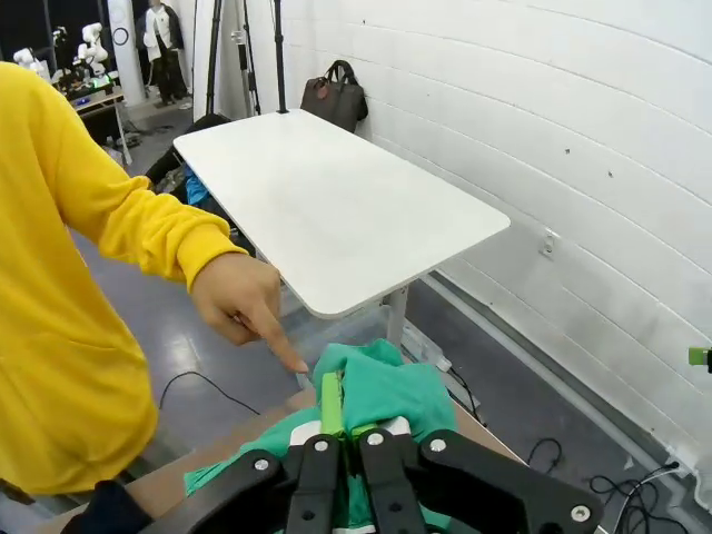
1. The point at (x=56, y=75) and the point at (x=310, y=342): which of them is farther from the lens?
My answer is the point at (x=56, y=75).
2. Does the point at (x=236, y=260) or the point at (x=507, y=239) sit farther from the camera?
It would be the point at (x=507, y=239).
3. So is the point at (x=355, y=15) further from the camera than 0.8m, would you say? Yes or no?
yes
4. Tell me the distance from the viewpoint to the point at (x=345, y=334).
The point at (x=345, y=334) sits about 1.73m away.
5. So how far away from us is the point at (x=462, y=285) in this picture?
I'd say 1.98m.
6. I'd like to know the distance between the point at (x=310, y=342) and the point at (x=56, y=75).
That's roughly 4.28m.
